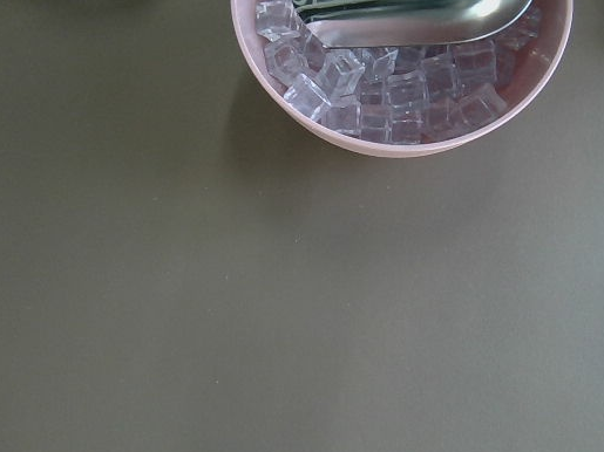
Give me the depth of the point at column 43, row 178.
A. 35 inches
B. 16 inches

B. 16 inches

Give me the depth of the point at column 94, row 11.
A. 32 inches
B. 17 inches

B. 17 inches

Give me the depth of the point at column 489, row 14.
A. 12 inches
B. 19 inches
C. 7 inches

A. 12 inches

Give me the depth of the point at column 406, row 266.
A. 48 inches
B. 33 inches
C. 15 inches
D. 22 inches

C. 15 inches

